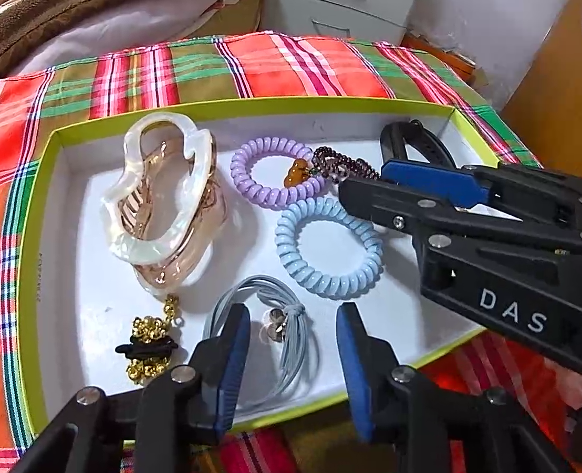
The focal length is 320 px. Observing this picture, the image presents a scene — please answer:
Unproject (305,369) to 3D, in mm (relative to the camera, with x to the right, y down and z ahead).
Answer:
(6, 56, 128)

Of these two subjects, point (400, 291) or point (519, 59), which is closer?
point (400, 291)

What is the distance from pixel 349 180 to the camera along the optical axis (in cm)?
13.8

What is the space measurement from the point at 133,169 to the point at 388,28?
83.1 centimetres

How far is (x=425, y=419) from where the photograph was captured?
60mm

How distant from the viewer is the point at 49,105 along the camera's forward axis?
17.5 cm

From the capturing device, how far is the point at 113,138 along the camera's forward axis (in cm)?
15.2

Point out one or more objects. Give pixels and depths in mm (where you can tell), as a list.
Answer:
- blue coil tie (328,283)
- black wristband (417,139): 219 mm
- grey elastic tie (290,357)
- gold bead chain (146,333)
- purple coil tie (243,178)

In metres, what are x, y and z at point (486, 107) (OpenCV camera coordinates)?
(0.227, -0.148, 0.303)

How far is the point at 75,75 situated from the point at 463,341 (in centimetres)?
31.6

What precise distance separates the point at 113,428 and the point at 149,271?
0.07 metres

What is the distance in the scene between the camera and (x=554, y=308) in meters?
0.06

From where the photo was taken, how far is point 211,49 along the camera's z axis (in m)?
0.24

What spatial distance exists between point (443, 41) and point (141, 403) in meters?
1.30

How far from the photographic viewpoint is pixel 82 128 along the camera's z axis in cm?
13.9

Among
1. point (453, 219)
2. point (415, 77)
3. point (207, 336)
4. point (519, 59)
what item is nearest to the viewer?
point (453, 219)

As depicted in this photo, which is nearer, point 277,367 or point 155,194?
point 277,367

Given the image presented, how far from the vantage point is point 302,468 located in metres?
0.11
